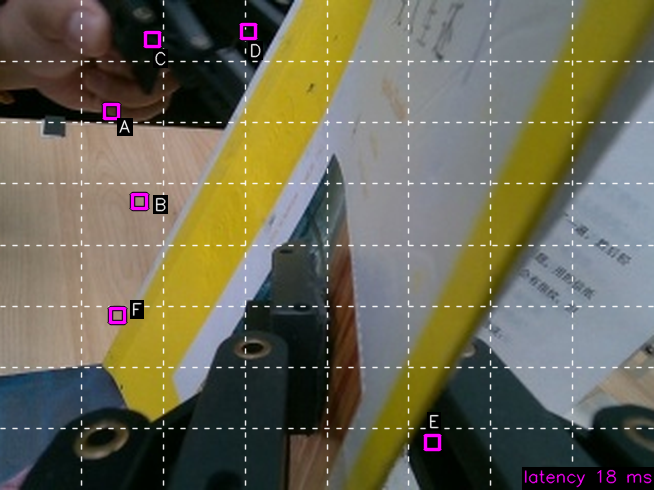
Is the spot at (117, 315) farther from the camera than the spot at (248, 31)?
yes
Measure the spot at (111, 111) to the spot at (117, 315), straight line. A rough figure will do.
5 inches
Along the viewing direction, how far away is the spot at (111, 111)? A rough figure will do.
10 inches
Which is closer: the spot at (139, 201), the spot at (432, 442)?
the spot at (432, 442)
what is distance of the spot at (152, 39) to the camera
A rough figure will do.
7 inches
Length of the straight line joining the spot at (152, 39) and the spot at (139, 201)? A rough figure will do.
10 inches
